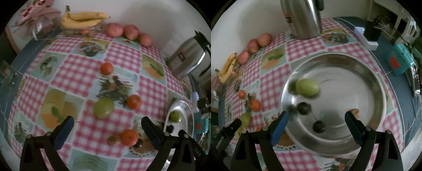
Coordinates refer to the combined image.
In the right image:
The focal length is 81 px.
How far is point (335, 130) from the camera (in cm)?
15.7
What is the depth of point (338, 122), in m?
0.162
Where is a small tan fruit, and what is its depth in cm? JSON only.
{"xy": [355, 112], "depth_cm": 14.4}
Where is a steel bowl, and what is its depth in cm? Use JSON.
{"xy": [381, 92], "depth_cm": 13.4}
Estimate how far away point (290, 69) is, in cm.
22.1
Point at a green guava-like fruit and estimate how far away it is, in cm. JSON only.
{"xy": [307, 89], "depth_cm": 16.1}
